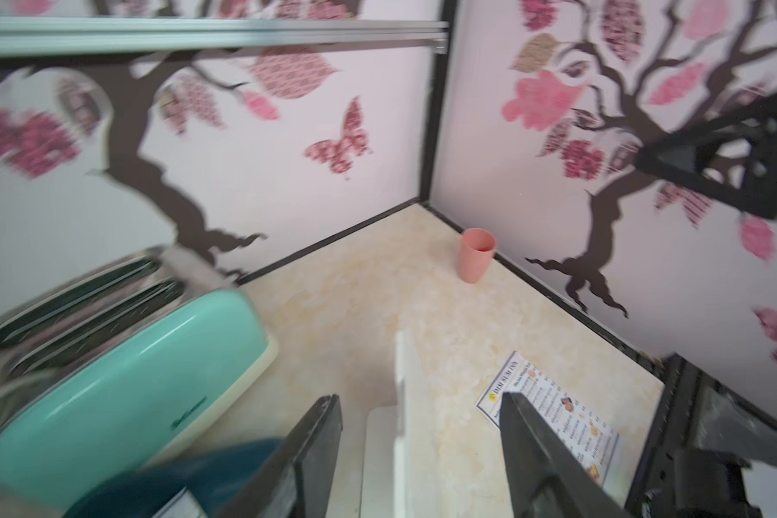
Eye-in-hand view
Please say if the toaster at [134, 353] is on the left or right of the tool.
left
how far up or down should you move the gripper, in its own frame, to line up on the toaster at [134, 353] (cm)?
14.5 cm down
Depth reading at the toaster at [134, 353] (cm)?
30.9 cm
